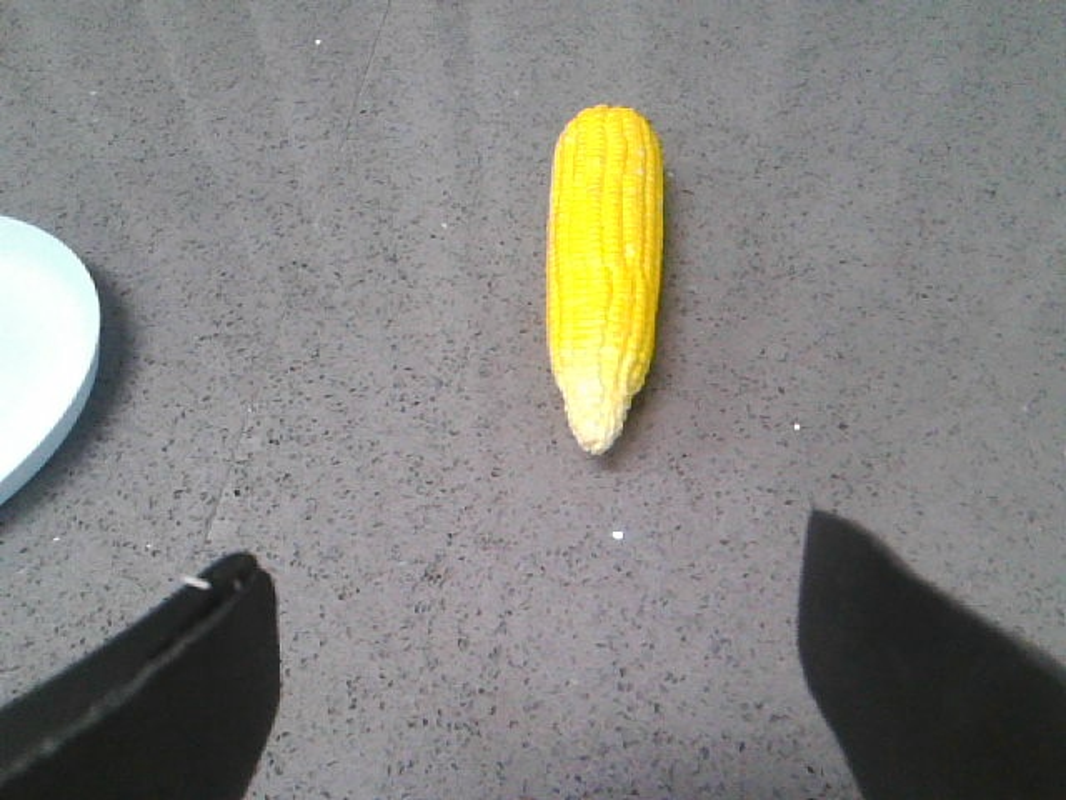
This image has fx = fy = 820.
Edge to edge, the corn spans 4.5 cm.
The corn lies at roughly 33.9 cm from the camera.
